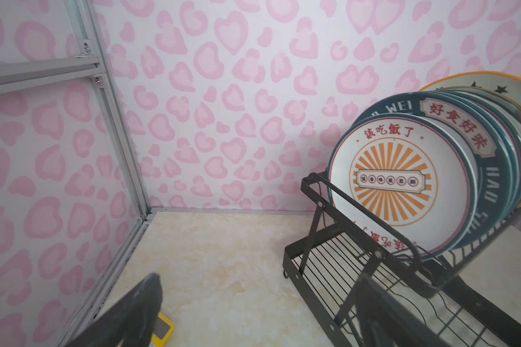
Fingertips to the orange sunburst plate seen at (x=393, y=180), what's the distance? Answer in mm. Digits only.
258
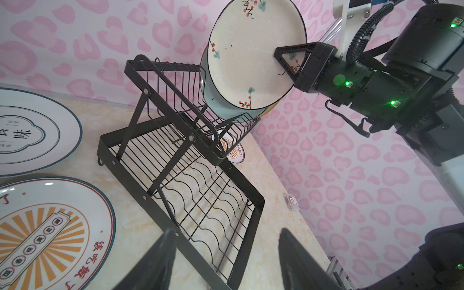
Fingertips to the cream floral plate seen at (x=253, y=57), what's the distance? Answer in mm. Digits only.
327
